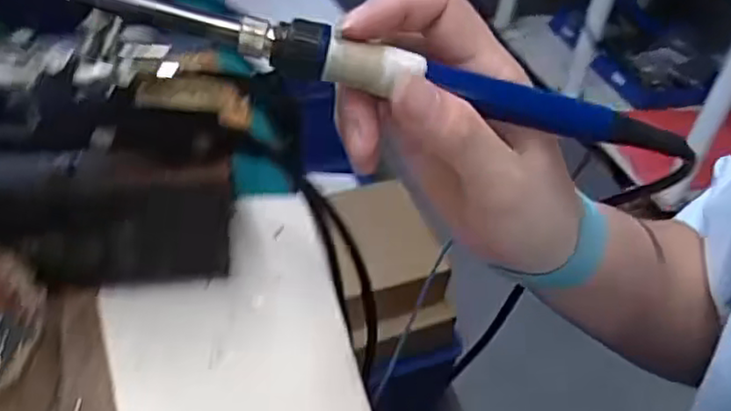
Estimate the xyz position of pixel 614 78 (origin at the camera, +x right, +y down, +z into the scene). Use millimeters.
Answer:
(634, -325, 1697)

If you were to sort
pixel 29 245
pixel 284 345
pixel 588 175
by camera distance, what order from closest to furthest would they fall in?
pixel 29 245
pixel 284 345
pixel 588 175

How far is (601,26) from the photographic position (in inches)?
61.42

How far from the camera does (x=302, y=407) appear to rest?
0.287 m

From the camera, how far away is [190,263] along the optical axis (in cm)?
31.4

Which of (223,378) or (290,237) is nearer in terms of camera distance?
(223,378)

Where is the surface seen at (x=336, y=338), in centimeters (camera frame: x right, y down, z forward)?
(-1.3, 6.0, 31.3)

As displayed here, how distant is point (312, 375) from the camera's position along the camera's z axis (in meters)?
0.298

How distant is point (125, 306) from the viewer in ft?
0.996

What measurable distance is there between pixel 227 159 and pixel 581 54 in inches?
59.14

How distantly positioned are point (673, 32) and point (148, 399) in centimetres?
177.0

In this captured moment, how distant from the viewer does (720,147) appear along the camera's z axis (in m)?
1.272

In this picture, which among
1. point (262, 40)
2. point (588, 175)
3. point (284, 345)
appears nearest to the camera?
point (262, 40)

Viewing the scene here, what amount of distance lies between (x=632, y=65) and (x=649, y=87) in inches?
3.36

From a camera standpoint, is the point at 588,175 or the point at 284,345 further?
the point at 588,175

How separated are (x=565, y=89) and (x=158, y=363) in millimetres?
1520

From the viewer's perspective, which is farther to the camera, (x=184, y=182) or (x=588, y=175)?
(x=588, y=175)

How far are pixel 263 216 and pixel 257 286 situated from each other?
0.049 metres

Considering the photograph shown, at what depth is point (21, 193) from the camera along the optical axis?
0.260 meters

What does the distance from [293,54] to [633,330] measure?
22.1 cm

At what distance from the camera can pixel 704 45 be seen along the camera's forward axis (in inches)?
68.06

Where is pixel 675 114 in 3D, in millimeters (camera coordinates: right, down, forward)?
(747, -221, 1614)

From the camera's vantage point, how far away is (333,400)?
0.291 meters
